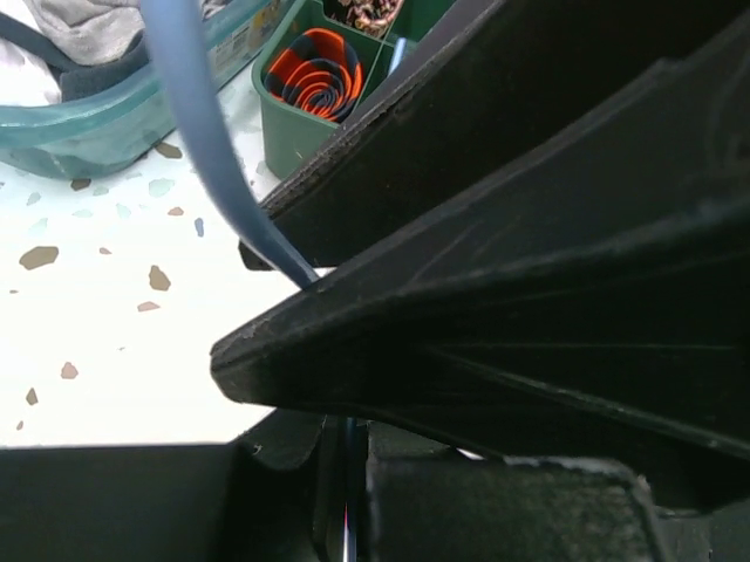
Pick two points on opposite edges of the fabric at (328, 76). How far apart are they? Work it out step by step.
Real size ≈ 6.0 cm
Endpoints: (281, 53), (361, 93)
Size in the image = sqrt((361 - 281)^2 + (93 - 53)^2) = 89 px
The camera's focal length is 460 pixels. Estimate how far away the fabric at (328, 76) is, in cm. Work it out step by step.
Depth = focal length * real size / size in the image = 460 * 6.0 / 89 = 31.0 cm
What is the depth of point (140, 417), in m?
0.255
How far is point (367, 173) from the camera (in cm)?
8.1
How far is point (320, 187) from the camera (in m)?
0.086
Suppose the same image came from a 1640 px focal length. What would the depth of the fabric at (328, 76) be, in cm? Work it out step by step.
Depth = focal length * real size / size in the image = 1640 * 6.0 / 89 = 110.6 cm
